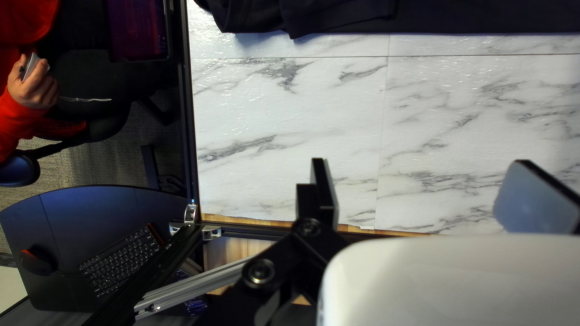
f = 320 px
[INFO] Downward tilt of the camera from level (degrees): 73
